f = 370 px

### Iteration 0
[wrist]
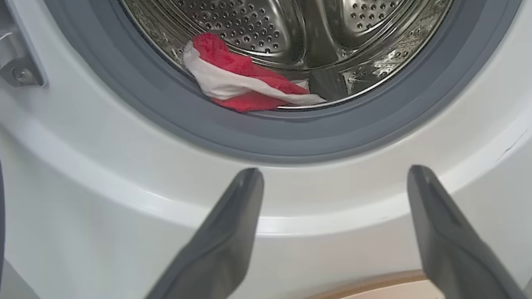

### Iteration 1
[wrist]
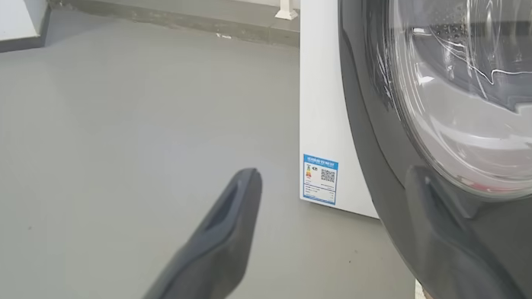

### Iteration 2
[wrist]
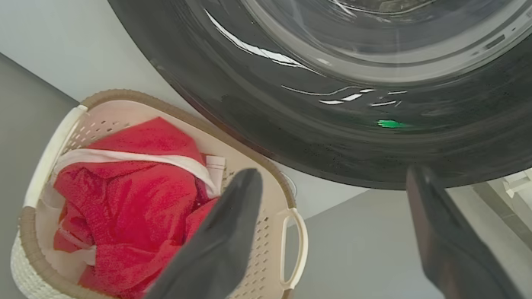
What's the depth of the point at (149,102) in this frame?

around 46.5 centimetres

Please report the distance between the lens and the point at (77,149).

around 45.9 centimetres

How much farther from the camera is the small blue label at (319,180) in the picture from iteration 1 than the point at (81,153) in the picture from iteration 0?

33.3 centimetres

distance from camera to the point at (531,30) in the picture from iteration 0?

around 25.3 centimetres

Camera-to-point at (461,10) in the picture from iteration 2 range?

around 35.8 centimetres

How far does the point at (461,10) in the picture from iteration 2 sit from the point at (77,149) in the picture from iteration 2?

around 45.4 centimetres

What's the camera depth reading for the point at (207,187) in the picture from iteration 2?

around 47.3 centimetres

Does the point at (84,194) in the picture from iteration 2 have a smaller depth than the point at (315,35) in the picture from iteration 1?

yes

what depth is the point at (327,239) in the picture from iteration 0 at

around 39.3 centimetres

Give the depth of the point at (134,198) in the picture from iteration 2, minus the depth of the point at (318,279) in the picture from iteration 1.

-14.3 centimetres

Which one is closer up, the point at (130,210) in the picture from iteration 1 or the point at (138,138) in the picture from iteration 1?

the point at (130,210) in the picture from iteration 1

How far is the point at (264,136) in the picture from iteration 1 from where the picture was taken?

around 86.3 centimetres

